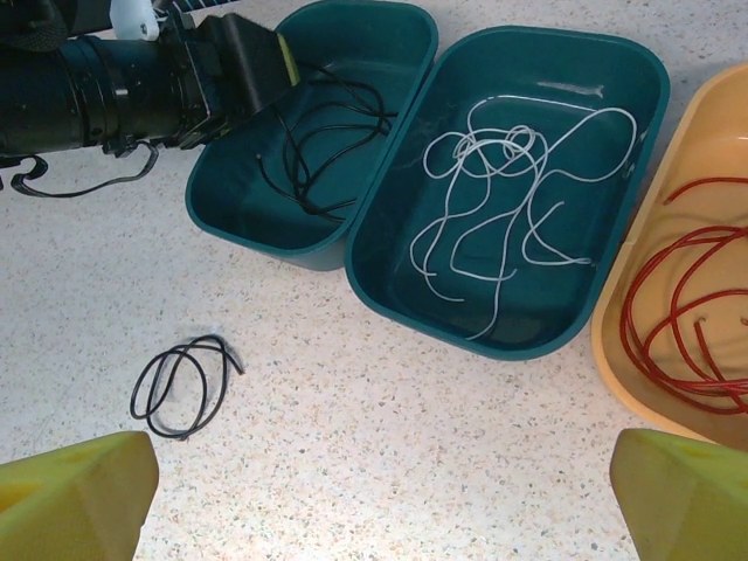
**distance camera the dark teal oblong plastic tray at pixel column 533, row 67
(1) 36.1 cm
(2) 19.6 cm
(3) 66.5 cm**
(1)

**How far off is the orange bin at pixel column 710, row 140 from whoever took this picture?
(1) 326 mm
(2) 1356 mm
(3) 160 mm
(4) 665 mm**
(1)

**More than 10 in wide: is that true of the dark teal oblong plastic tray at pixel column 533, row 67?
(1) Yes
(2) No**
(2)

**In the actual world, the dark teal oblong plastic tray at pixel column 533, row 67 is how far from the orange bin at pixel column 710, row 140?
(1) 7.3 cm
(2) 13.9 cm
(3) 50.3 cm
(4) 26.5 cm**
(2)

